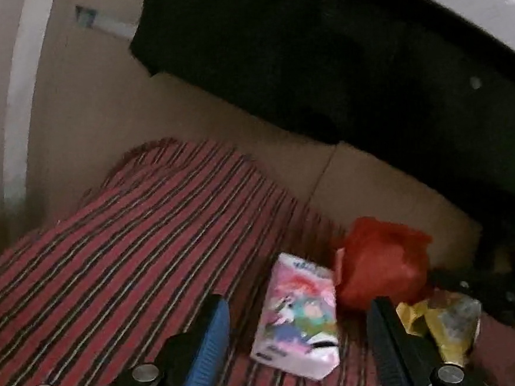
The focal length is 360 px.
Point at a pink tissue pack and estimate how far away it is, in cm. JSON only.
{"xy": [297, 320], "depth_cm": 23.5}
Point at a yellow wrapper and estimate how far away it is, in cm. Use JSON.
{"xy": [448, 320], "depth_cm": 28.4}
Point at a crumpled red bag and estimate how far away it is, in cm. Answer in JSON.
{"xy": [380, 261], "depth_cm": 29.8}
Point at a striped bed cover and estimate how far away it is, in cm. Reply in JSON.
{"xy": [60, 311], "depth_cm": 18.4}
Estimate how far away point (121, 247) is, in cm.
25.3
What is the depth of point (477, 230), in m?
0.406
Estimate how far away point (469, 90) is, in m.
0.332
